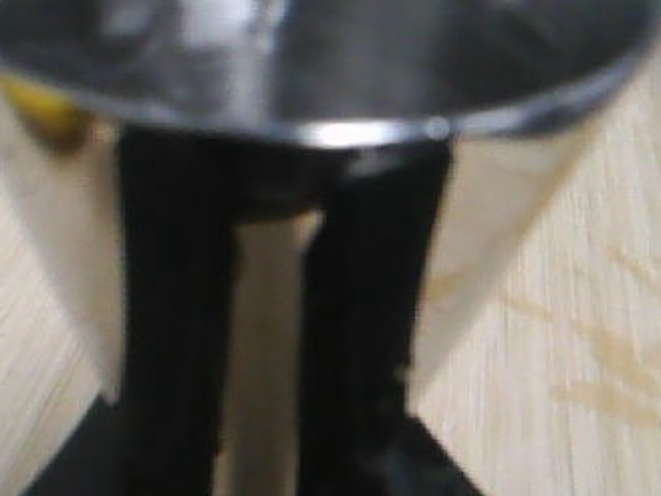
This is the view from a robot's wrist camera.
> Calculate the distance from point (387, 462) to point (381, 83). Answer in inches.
around 1.7 inches
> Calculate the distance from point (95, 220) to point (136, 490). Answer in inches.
around 1.2 inches
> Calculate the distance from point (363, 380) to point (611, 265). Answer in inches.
around 6.9 inches
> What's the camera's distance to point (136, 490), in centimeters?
around 8.2 centimeters
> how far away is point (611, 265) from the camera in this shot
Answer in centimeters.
around 23.3 centimeters
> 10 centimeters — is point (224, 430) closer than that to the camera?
yes
